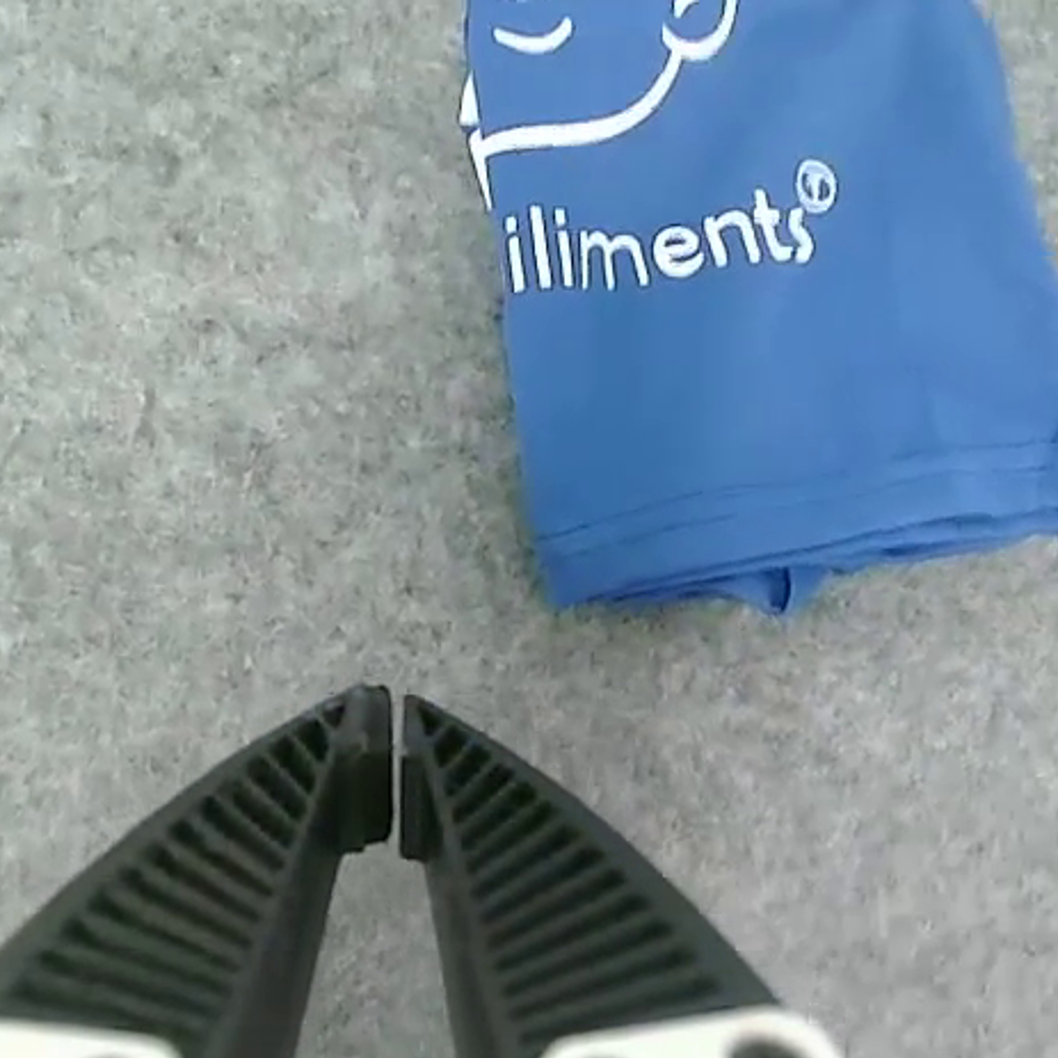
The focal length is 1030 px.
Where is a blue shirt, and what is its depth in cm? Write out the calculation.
Location: (800, 359)
Edges: (504, 327), (1040, 236)
Size in the image = √((1040 - 504)² + (327 - 236)²) = 544 px
True size ≈ 14.1 cm
Distance from the camera = focal length · true size / size in the image = 1030 · 14.1 / 544 = 26.7 cm
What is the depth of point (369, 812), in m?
0.13
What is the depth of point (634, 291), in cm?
25.5
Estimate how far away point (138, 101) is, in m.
0.27
